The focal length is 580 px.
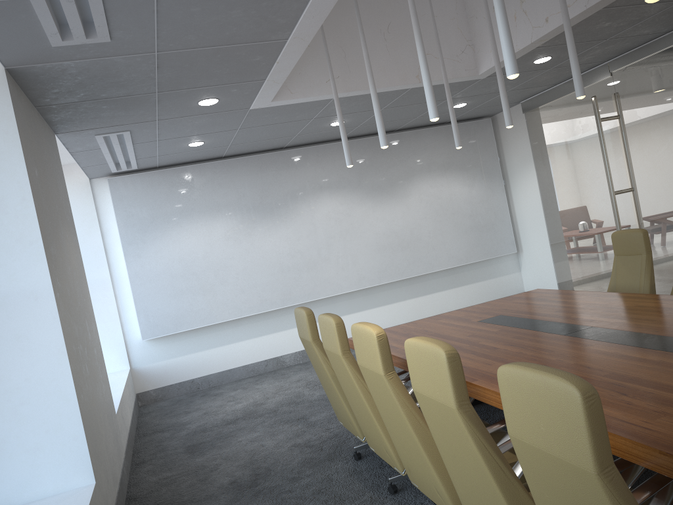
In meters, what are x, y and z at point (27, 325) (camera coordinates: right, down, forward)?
(-2.08, 0.49, 3.93)

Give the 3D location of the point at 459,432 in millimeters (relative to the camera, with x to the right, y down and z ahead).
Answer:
(523, 769, 2486)

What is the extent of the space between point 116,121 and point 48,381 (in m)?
2.92

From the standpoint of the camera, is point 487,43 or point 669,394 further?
point 487,43

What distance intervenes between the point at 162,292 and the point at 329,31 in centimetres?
459

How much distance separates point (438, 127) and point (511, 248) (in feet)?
8.34

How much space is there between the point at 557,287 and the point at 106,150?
291 inches

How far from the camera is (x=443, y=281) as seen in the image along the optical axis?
10370 mm

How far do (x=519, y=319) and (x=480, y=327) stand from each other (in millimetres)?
340

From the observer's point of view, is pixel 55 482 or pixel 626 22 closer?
pixel 55 482

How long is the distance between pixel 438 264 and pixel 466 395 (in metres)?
7.81

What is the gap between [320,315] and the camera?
4.24m

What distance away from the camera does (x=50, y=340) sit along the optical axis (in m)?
3.97

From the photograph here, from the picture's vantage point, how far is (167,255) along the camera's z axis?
8.82 m

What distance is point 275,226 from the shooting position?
9.31 m

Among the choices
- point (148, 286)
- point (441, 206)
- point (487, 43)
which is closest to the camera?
point (487, 43)

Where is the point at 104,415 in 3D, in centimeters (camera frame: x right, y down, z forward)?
(-204, 144, 513)

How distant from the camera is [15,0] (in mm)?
3086

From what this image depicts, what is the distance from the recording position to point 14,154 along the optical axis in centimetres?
394

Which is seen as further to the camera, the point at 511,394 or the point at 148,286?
the point at 148,286

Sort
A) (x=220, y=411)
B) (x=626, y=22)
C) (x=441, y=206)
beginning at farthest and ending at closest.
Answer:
(x=441, y=206)
(x=220, y=411)
(x=626, y=22)

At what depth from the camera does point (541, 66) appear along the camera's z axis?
24.0 feet

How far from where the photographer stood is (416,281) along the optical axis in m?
10.2
